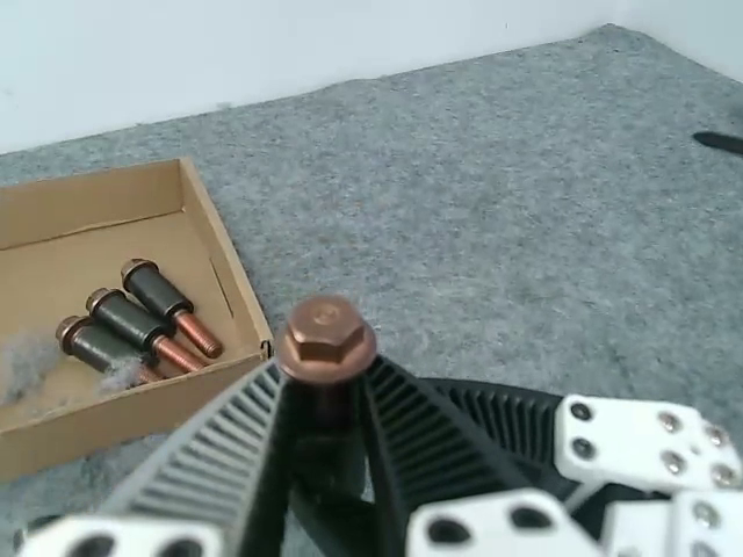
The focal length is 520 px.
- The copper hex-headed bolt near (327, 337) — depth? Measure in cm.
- 11.2 cm
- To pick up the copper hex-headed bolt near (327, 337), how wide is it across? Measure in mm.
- 20 mm
